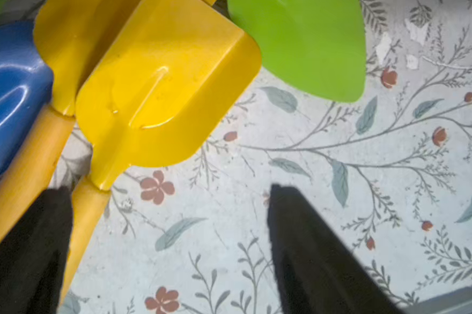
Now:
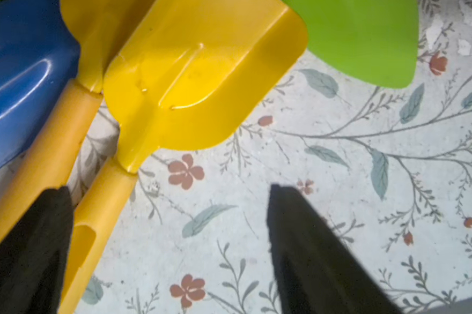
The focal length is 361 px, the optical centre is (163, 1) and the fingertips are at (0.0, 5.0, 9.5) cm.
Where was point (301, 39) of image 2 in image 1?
[256, 61]
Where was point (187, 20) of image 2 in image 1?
[152, 46]
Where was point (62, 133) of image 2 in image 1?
[38, 154]
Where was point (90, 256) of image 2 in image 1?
[66, 272]
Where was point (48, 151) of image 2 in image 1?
[24, 172]
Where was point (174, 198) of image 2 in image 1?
[146, 213]
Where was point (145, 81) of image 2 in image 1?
[115, 103]
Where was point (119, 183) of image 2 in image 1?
[92, 201]
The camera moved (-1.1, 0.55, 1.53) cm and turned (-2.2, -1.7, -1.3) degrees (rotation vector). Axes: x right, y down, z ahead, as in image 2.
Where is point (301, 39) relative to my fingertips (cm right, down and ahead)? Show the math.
Same point in image 1: (256, 61)
Lens distortion: small
Without the rotation = (256, 61) rotated by (2.2, 1.7, 1.3) degrees = (266, 49)
Disparity in x = 266 - 301 = -35 px
Pixels from centre = 266 - 163 = 103 px
Depth = (focal length * move right - pixels from centre * move ahead) / disparity = (361 * (-1.1) - 103 * 1.53) / (-35) = (-397.1 - 157.59) / (-35) = -554.69 / (-35) = 15.8 cm
Right of the camera = (x - centre x) * depth / focal length = (301 - 163) * 15.8 / 361 = 6.0 cm
Down from the camera = (y - centre y) * depth / focal length = (39 - 1) * 15.8 / 361 = 1.7 cm
Offset = (right, down, depth) - fingertips = (6.0, 1.7, 15.8) - (0.0, 5.0, 9.5) = (6.0, -3.3, 6.3) cm
Is that point where the fingertips would close? no
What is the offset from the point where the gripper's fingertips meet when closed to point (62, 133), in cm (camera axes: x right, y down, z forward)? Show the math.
Same point in image 1: (38, 154)
Lens distortion: small
Without the rotation = (38, 154) rotated by (2.2, 1.7, 1.3) degrees = (48, 134)
Disparity in x = 48 - 62 = -14 px
Pixels from centre = 48 - 163 = -115 px
Depth = (focal length * move right - pixels from centre * move ahead) / disparity = (361 * (-1.1) - (-115) * 1.53) / (-14) = (-397.1 - (-175.95)) / (-14) = -221.15 / (-14) = 15.8 cm
Right of the camera ~ -4.4 cm
Down from the camera ~ 5.4 cm
Offset = (right, down, depth) - fingertips = (-4.4, 5.4, 15.8) - (0.0, 5.0, 9.5) = (-4.4, 0.4, 6.3) cm
Is that point where the fingertips would close? no
